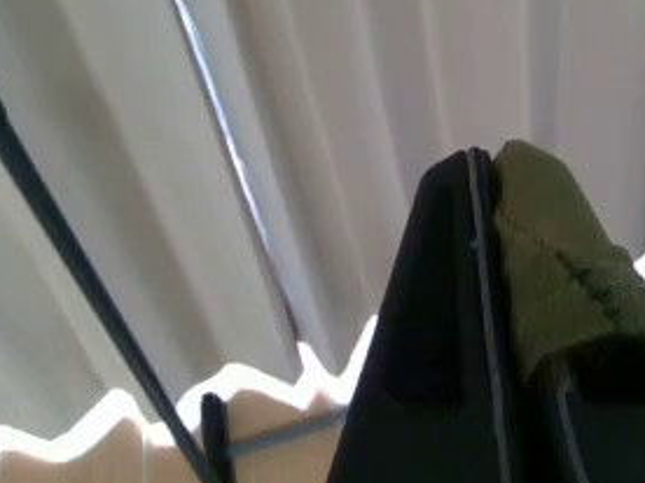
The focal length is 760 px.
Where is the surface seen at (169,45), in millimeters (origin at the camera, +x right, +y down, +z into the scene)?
(-157, -206, 820)

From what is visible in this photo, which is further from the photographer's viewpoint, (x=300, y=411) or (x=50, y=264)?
(x=300, y=411)

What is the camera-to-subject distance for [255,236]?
1.042 metres

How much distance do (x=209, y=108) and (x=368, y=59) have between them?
0.186 metres

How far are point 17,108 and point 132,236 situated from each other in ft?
0.808

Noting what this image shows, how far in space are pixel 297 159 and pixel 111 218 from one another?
247mm

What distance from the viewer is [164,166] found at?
0.977 meters

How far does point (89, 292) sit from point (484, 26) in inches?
20.66

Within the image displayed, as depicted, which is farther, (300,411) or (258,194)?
(300,411)

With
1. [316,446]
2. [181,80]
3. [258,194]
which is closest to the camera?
[181,80]

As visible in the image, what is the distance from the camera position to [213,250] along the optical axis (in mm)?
1079

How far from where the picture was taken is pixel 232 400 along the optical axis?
132.8 centimetres

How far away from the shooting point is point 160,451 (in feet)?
4.231

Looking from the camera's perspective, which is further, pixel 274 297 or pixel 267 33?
pixel 274 297

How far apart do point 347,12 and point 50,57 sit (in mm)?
318

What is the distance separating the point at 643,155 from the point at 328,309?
53.3cm

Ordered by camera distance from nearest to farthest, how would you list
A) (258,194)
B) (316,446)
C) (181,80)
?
(181,80) → (258,194) → (316,446)

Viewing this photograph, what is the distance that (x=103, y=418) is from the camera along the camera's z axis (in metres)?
1.334

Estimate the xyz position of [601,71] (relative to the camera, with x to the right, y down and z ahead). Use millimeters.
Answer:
(374, -231, 981)

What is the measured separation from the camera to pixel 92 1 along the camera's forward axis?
80.9 cm

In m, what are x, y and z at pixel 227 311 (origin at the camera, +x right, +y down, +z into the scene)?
(-0.138, 0.103, 1.187)

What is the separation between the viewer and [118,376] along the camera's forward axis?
126.3cm

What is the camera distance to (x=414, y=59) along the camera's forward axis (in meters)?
0.916
